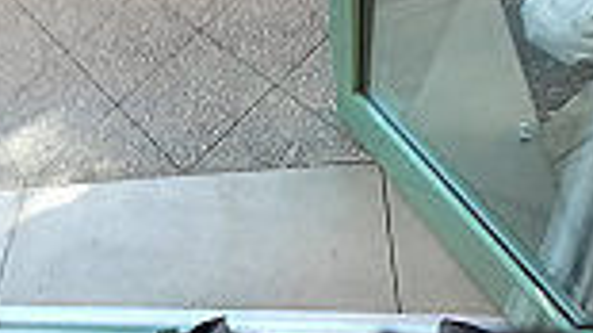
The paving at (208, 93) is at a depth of 1.43 m.
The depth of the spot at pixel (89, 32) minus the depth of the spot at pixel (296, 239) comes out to 0.53 m.
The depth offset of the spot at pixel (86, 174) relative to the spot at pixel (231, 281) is 0.25 m.
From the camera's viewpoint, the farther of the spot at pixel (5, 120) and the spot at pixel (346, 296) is the spot at pixel (5, 120).
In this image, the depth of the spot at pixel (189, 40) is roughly 1.56 m.
